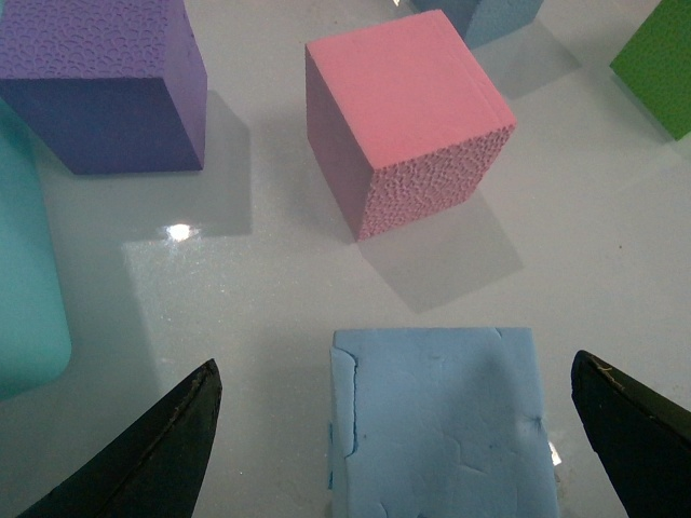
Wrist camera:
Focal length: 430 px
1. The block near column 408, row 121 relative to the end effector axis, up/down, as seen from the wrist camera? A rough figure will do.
up 4 centimeters
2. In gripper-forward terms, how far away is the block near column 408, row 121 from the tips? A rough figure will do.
8 centimeters
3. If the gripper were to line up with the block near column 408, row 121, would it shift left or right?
right
